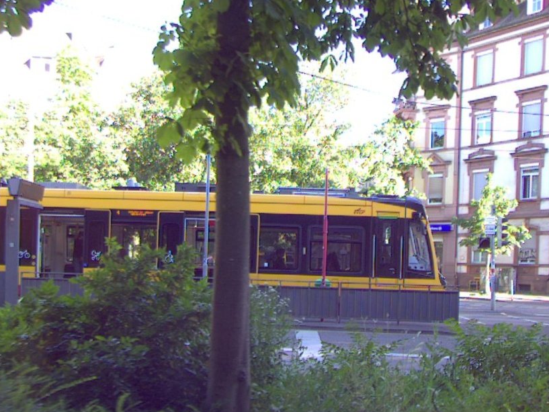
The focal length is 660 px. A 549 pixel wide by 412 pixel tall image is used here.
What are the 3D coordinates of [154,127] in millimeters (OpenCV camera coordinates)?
(-754, -468, 4178)

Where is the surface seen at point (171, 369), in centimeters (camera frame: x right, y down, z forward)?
(-81, 122, 503)

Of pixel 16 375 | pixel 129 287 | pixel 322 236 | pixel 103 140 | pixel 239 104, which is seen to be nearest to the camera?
pixel 239 104

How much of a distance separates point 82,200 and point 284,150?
59.6 ft

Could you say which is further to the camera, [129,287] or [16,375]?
[129,287]

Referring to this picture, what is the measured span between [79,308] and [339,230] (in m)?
13.0

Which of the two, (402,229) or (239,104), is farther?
(402,229)

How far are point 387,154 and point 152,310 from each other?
3888 centimetres

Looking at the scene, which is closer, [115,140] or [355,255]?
[355,255]

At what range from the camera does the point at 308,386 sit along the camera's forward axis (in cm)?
603

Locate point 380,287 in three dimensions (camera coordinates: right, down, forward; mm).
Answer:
(2545, 1896, 15894)

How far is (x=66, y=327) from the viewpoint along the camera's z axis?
208 inches

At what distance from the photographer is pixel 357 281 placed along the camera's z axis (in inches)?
710

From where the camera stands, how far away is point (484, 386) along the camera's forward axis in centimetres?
599

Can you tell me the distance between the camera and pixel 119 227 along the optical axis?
2091 cm

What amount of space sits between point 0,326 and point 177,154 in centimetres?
238

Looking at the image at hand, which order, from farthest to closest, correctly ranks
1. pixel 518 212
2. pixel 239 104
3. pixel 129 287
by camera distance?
pixel 518 212
pixel 129 287
pixel 239 104

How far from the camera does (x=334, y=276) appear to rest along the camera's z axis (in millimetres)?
18043

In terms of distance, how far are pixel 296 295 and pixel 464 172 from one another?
3082 cm

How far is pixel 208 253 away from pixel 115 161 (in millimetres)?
30070

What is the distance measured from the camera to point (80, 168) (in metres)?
39.7

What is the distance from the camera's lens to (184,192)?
1831 centimetres

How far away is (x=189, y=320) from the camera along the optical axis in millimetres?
4851
